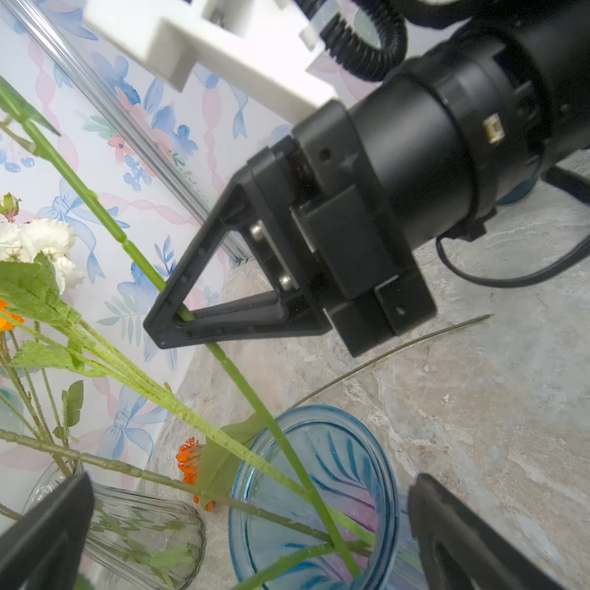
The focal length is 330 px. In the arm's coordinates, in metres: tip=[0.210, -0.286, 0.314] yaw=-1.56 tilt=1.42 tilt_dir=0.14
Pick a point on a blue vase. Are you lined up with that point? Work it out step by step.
Blue vase: at (337, 447)
Going straight down, the gripper lands at: (387, 571)
Error right in the picture ~ -0.015 m
Error up in the picture ~ 0.062 m
Picture right, in the arm's axes = (cos(yaw), sin(yaw)) = (cos(-1.56), sin(-1.56)) = (0.011, -1.000)
Picture up, in the arm's axes = (-sin(yaw), cos(yaw)) = (1.000, 0.011)
Move = error right * picture right + error up * picture up = -0.015 * (0.011, -1.000) + 0.062 * (1.000, 0.011) = (0.062, 0.016) m
New position = tip + move = (0.210, -0.286) + (0.062, 0.016) = (0.272, -0.270) m
Length of the move = sqrt(0.062**2 + 0.016**2) = 0.064 m
Lined up (within 0.02 m)? 0.064 >= 0.02, so no
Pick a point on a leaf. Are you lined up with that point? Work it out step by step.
Leaf: at (74, 398)
Going straight down, the gripper lands at: (387, 571)
Error right in the picture ~ -0.316 m
Error up in the picture ~ 0.204 m
Picture right, in the arm's axes = (cos(yaw), sin(yaw)) = (cos(-1.56), sin(-1.56)) = (0.011, -1.000)
Picture up, in the arm's axes = (-sin(yaw), cos(yaw)) = (1.000, 0.011)
Move = error right * picture right + error up * picture up = -0.316 * (0.011, -1.000) + 0.204 * (1.000, 0.011) = (0.201, 0.318) m
New position = tip + move = (0.210, -0.286) + (0.201, 0.318) = (0.411, 0.032) m
Length of the move = sqrt(0.201**2 + 0.318**2) = 0.376 m
Lined up (within 0.02 m)? 0.376 >= 0.02, so no
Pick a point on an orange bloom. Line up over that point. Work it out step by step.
Orange bloom: at (189, 453)
Going straight down, the gripper lands at: (387, 571)
Error right in the picture ~ -0.300 m
Error up in the picture ~ 0.208 m
Picture right, in the arm's axes = (cos(yaw), sin(yaw)) = (cos(-1.56), sin(-1.56)) = (0.011, -1.000)
Picture up, in the arm's axes = (-sin(yaw), cos(yaw)) = (1.000, 0.011)
Move = error right * picture right + error up * picture up = -0.300 * (0.011, -1.000) + 0.208 * (1.000, 0.011) = (0.205, 0.302) m
New position = tip + move = (0.210, -0.286) + (0.205, 0.302) = (0.415, 0.016) m
Length of the move = sqrt(0.205**2 + 0.302**2) = 0.365 m
Already lined up (within 0.02 m)? 0.365 >= 0.02, so no
